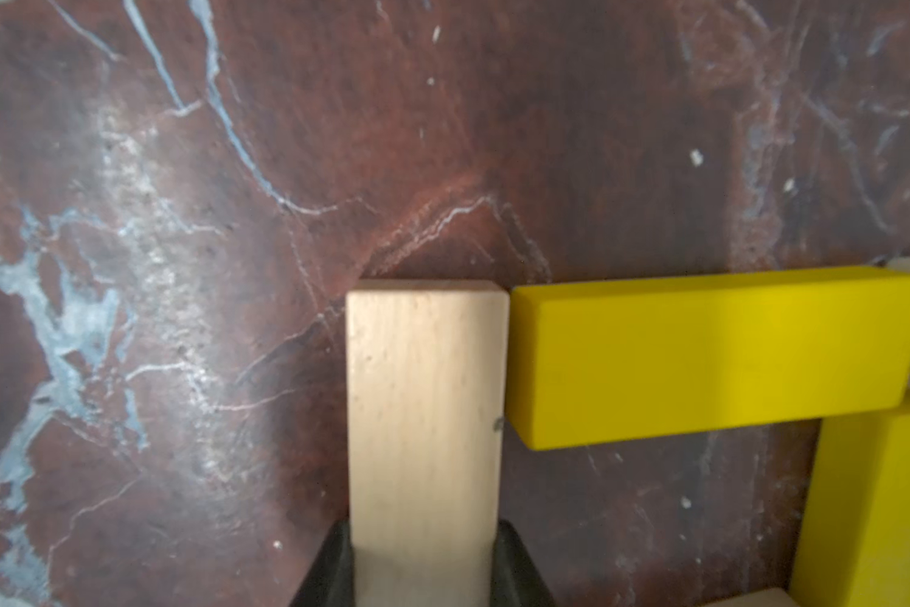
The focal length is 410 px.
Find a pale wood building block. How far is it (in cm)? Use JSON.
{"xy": [426, 332], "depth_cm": 7.4}
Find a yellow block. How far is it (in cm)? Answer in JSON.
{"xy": [673, 354], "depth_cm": 8.4}
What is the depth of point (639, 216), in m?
0.092
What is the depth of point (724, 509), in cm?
11.5
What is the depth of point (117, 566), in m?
0.093
